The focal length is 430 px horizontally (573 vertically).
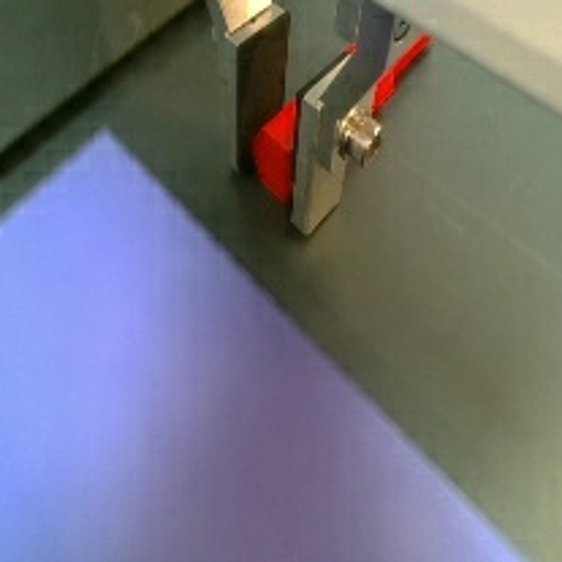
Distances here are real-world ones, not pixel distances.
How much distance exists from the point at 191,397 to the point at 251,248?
0.081m

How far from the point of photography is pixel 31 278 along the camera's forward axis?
7.1 centimetres

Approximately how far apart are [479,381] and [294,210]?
6.8 centimetres

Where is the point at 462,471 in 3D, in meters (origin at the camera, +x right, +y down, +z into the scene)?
(0.048, 0.037, 0.116)

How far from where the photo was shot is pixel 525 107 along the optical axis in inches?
6.90

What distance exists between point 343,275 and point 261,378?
7.8 centimetres

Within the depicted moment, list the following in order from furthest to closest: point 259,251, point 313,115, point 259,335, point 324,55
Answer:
point 324,55, point 259,251, point 313,115, point 259,335

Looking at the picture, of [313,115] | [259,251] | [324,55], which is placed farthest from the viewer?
[324,55]

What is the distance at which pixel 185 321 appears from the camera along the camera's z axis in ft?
0.226

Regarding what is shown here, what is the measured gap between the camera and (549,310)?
0.137m

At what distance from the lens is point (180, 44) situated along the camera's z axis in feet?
0.606

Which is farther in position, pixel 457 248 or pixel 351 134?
pixel 457 248

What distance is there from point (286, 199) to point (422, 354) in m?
0.058

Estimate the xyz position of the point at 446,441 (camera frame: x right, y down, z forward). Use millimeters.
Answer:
(45, 32, 119)

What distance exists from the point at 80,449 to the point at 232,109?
10.8 centimetres

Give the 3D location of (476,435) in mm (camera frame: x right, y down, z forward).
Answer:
(53, 32, 120)

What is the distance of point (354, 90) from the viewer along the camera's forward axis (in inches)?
4.43

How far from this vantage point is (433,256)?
5.64 inches

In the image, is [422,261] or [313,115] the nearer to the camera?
[313,115]

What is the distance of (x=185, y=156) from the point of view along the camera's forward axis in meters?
0.157

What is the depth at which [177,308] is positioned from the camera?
7.0cm

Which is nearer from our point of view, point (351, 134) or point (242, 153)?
point (351, 134)

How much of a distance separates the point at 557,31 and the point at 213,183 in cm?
11.4
